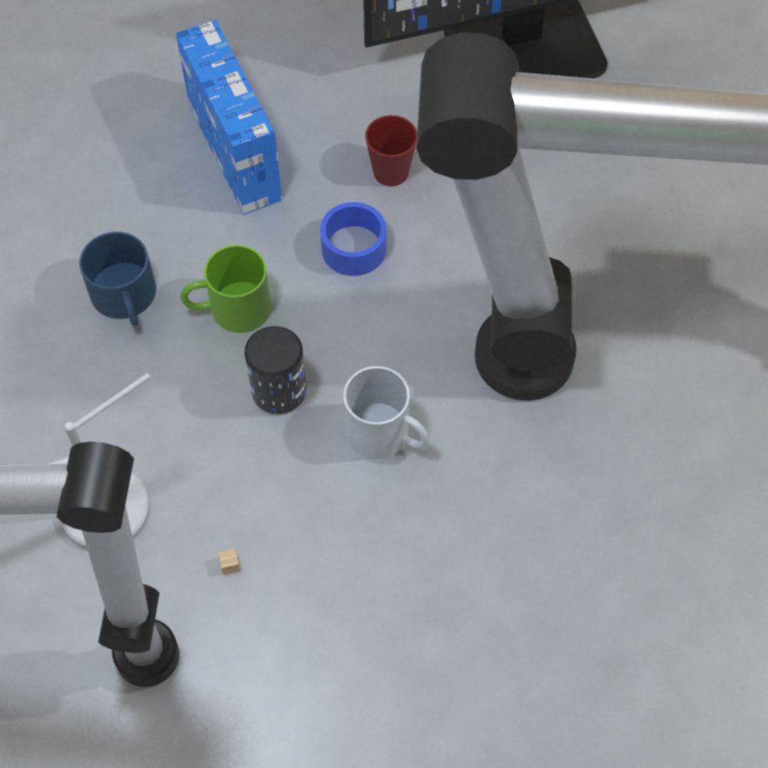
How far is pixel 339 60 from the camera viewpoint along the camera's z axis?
2163mm

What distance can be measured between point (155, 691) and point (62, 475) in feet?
1.70

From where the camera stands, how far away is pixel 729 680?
1702 millimetres

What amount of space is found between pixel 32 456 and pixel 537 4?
97.2 cm

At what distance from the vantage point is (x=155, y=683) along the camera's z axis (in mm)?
1692

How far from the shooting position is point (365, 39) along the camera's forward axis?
204.7 centimetres

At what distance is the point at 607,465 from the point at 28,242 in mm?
864

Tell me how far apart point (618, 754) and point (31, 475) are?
78.7 centimetres

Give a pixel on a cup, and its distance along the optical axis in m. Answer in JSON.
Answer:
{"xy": [391, 148], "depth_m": 2.055}

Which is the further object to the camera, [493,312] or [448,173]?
[493,312]

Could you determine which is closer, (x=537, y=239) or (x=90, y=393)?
(x=537, y=239)

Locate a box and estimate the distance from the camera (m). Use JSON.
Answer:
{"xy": [230, 117], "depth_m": 1.911}

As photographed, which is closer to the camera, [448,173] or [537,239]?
[448,173]

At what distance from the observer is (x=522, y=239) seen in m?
1.61

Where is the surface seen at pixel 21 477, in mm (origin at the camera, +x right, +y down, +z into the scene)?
(-326, 84, 1277)

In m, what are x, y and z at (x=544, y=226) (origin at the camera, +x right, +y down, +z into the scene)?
(0.227, -0.224, 2.017)

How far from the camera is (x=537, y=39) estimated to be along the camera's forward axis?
85.40 inches

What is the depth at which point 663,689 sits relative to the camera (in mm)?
1697

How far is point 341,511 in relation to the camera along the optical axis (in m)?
1.81
